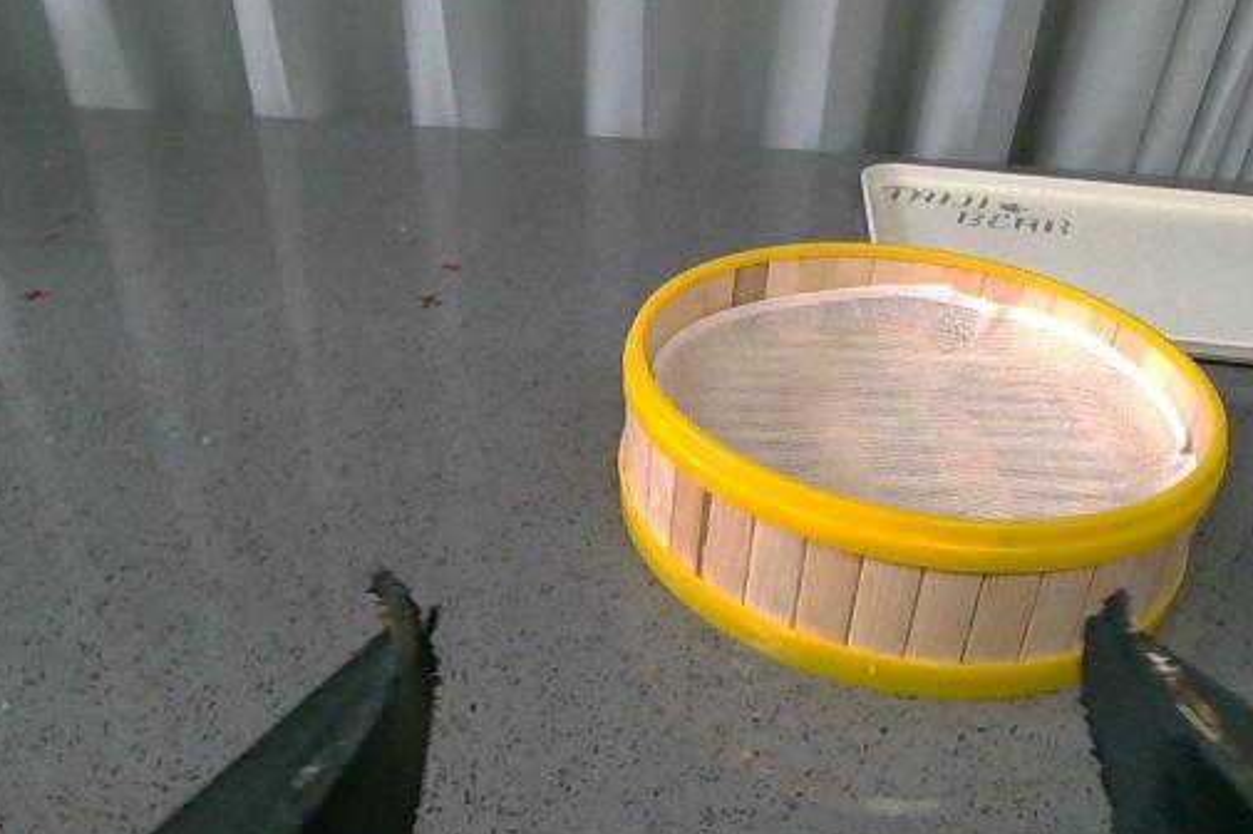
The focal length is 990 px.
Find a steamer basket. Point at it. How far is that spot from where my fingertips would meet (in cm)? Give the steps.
Where the fingertips would meet: at (745, 652), depth ≈ 10.2 cm
Steamer basket: at (854, 589), depth ≈ 29.5 cm
Ahead = object depth - fingertip depth = 29.5 - 10.2 = 19.3 cm
Right of the fingertips ≈ 4.9 cm
Down from the fingertips ≈ 2.2 cm
Straight-line distance = √(ahead² + right² + down²) = √(19.3² + 4.9² + 2.2²) = 20.0 cm
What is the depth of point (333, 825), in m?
0.075
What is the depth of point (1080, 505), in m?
0.354
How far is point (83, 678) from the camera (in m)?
0.301
